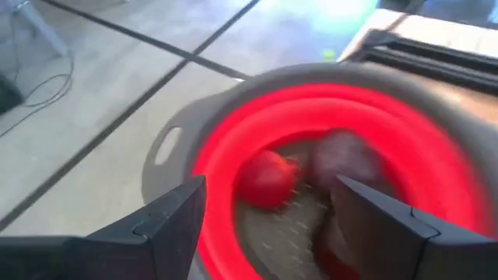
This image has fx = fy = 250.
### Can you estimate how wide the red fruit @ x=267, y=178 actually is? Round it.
4cm

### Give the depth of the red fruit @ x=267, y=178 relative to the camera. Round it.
19cm

